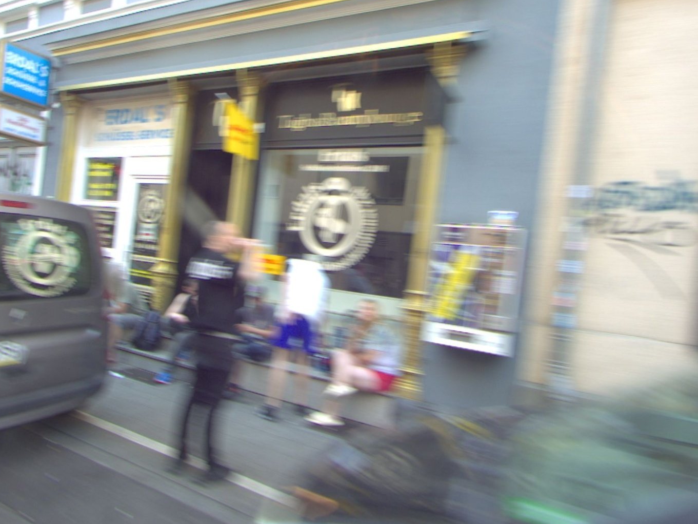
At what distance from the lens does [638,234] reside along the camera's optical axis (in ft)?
13.5

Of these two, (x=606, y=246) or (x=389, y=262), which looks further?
(x=389, y=262)

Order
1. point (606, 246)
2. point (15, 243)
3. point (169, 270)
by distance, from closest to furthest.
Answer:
point (15, 243) → point (606, 246) → point (169, 270)

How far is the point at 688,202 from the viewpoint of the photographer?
4.02 m

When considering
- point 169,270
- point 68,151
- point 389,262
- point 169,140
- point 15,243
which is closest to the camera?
point 15,243

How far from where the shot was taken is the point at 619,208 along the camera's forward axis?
13.9 feet

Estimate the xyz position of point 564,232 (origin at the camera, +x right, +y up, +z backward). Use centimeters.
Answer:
(180, 23, -440)

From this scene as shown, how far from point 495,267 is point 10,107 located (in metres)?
9.02

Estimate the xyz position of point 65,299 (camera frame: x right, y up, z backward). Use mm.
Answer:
(-1972, -251, -3378)

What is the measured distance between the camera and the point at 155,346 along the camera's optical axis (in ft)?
19.6

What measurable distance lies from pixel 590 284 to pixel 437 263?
1224 millimetres

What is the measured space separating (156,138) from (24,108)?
90.7 inches

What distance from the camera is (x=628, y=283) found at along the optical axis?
416 centimetres

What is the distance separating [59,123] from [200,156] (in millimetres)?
2770

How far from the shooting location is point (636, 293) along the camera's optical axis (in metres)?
4.14

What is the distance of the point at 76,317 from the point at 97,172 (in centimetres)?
530

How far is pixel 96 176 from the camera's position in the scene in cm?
770

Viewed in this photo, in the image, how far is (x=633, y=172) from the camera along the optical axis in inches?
166

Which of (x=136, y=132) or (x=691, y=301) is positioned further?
(x=136, y=132)

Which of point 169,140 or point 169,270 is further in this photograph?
point 169,140

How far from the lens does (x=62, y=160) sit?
752 cm

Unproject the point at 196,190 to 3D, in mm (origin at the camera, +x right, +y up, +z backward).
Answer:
(-2073, 924, -6743)

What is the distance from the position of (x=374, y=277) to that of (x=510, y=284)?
5.57 metres
